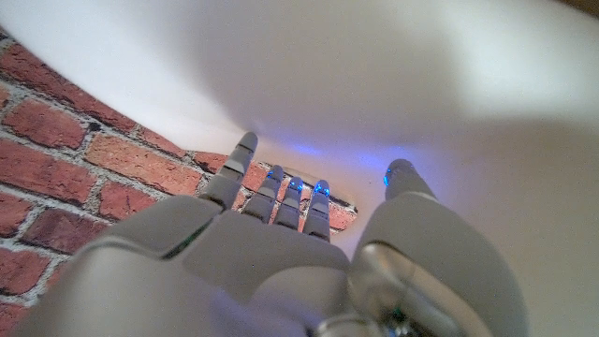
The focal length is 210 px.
Query: Depth to point <56, 145>, please. In centimeters, please. Number only.
Result: 35.0
Query: Let me check the distance from point <92, 173> to point <155, 174>. In centimeters, please. Number only.
Result: 9.3
Query: I need to know if point <67, 182> is closer than 80 centimetres to the camera. (Y/N)
Result: Y
Query: Quick one: depth of point <155, 174> in centimeters? Number only.
Result: 40.5
Query: Could you check if point <98, 130> is closer to the camera than 20 centimetres? (Y/N)
Result: N
Query: Checking: how far is point <84, 197> from my camera right now in centimeters? Number only.
Result: 36.2
